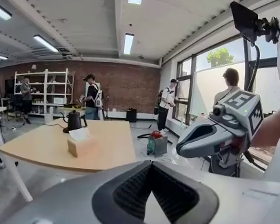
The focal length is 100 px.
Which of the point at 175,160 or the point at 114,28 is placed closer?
the point at 175,160

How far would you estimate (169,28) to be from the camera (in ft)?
6.868

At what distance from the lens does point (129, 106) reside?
472.6 cm

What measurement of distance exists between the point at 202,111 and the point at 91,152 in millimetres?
2674

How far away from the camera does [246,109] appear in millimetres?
135

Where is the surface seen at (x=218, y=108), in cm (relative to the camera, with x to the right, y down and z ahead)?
(16.7, -0.8, 18.7)

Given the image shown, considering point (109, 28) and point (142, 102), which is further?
point (142, 102)

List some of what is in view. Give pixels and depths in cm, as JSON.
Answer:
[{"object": "tissue box", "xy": [76, 143], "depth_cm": 56.2}]

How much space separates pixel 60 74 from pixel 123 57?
9.166ft

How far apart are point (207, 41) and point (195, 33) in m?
0.392

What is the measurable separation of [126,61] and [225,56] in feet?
11.597

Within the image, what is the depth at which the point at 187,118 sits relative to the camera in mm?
2988

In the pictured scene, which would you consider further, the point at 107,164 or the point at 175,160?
the point at 175,160

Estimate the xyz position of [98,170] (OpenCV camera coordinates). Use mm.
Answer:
(-219, 296, 484)

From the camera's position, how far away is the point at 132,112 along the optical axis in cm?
438.6

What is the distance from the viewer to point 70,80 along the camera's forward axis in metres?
3.980

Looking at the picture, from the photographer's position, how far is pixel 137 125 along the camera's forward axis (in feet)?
13.088

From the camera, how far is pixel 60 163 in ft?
1.523
